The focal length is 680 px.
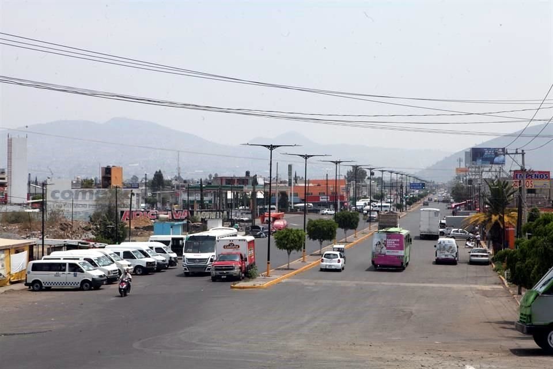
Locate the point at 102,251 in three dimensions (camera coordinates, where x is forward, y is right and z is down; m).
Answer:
(43.78, -11.21, 4.33)

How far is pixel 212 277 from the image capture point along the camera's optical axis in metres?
42.1

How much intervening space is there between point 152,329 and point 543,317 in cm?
1231

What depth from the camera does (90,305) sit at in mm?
30781

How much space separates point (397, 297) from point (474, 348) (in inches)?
624

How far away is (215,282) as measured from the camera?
41.4 meters

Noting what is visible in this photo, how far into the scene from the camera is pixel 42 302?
104ft

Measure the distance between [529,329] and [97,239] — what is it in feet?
172

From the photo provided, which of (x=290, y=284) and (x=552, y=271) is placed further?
(x=290, y=284)

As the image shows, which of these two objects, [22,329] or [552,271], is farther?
[22,329]

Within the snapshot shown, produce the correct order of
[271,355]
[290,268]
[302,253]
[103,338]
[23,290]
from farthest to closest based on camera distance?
[302,253] → [290,268] → [23,290] → [103,338] → [271,355]

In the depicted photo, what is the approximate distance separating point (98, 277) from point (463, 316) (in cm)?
2034

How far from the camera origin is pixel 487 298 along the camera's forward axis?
117 ft

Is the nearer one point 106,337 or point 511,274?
point 106,337

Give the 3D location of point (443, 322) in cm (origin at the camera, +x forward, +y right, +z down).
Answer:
(2578, 636, 522)

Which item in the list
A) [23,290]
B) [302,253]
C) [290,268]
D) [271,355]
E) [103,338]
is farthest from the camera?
[302,253]

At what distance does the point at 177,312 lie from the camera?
27.5m

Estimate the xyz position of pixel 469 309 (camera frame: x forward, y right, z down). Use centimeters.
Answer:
(3028, 863, 559)

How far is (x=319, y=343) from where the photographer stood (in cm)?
1938

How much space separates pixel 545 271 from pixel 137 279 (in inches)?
1115

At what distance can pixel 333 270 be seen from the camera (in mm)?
49562

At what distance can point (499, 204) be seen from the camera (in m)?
58.9

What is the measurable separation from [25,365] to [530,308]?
41.3 feet
